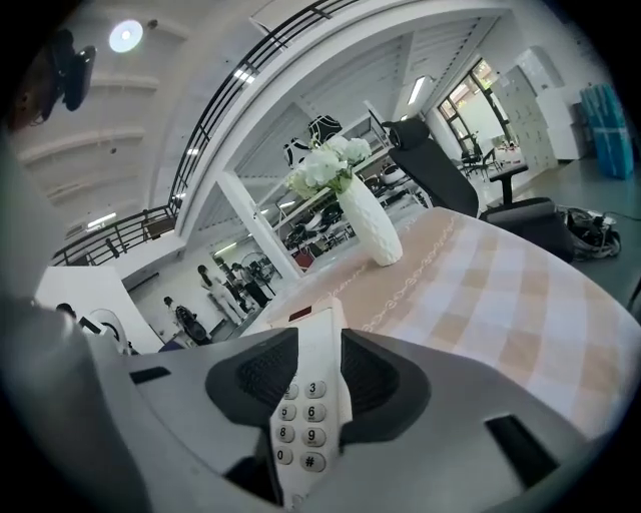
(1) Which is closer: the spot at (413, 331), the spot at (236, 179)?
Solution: I'd say the spot at (413, 331).
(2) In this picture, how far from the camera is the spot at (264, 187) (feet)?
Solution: 12.0 ft, roughly.
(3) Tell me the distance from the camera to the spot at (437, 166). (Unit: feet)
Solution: Close to 1.8 ft.
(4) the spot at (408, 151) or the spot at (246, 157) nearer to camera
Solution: Going with the spot at (408, 151).
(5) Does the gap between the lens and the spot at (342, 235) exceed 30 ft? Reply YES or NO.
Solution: NO
